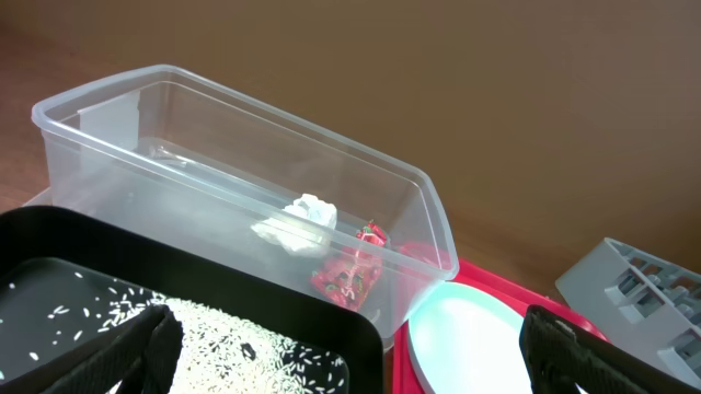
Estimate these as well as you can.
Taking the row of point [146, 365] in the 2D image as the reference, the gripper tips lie above it.
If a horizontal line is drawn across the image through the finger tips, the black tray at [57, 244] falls above it.
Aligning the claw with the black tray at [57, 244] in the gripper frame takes 8.4 inches to the left and 2.8 inches down.
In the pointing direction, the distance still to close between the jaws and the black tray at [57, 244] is 5.6 inches.
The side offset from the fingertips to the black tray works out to 8.4 inches to the left.
